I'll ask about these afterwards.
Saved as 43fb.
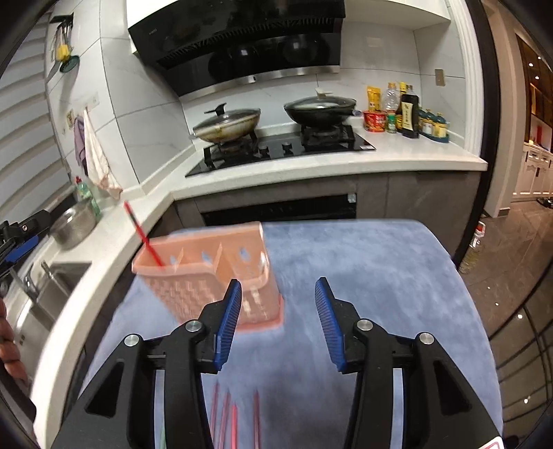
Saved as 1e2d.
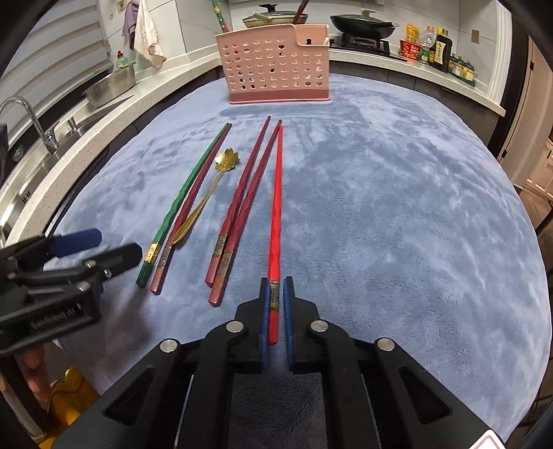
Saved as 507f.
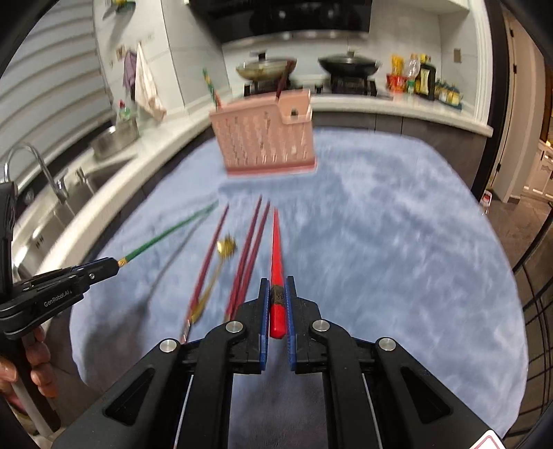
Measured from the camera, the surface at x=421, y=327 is 16.0 centimetres away.
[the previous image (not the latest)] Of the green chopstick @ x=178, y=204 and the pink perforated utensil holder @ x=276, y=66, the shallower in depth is the green chopstick.
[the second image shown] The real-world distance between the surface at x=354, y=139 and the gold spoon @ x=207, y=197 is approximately 17.6 centimetres.
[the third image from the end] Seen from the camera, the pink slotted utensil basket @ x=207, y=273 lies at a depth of 22.0 centimetres.
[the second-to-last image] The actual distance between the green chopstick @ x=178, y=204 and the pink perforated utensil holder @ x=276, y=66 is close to 27.2 centimetres.
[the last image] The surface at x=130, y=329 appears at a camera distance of 20.3 centimetres.
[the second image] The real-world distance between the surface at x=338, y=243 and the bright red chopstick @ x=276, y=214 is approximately 5.3 centimetres.
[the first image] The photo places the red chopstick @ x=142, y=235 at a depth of 27.7 centimetres.
